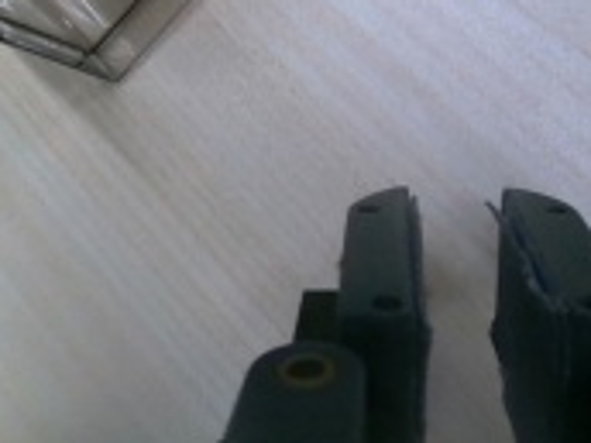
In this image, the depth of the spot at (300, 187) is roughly 12.6cm.
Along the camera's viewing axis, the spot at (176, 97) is 13.2cm out.
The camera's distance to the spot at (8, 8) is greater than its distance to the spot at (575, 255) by 6.3cm.
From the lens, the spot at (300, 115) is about 12.6cm away.
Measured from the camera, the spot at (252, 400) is 6.6cm away.
